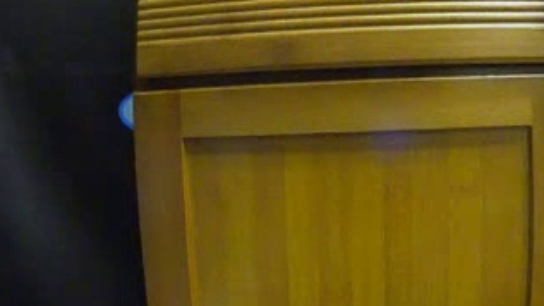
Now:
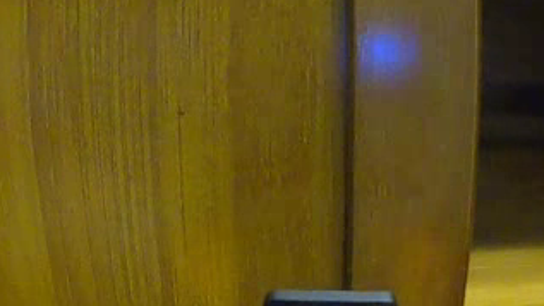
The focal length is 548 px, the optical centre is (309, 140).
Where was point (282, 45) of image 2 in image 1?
[501, 253]
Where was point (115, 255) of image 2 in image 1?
out of view
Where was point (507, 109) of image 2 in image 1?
out of view
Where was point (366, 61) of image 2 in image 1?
[535, 258]
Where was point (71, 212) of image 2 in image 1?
out of view
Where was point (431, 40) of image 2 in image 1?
out of view
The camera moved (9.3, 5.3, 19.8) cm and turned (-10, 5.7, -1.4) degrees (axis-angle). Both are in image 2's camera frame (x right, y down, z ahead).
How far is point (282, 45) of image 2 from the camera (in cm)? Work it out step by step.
Same point in image 1: (501, 253)
Lens distortion: too large to triangulate
Depth ~ 14.4 cm
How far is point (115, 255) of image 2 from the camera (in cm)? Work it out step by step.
Same point in image 1: out of view, so can't triangulate
Depth ~ 15.8 cm
